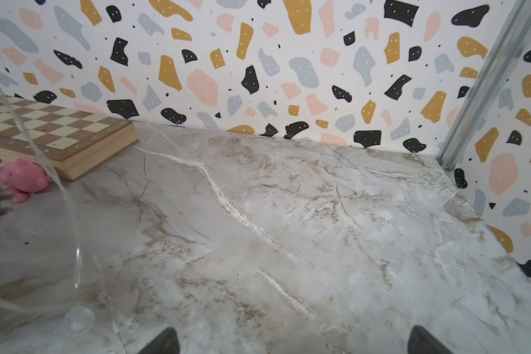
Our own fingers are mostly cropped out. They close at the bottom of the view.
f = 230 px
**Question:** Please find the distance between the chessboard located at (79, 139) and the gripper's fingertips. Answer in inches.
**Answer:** 15.2 inches

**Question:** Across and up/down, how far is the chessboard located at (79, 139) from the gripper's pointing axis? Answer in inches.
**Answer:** 11.5 inches left and 0.9 inches up

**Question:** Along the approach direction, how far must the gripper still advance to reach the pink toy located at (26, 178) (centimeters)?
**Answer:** 18.2 centimeters

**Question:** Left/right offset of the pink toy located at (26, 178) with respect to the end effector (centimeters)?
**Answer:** 30.5 centimeters left

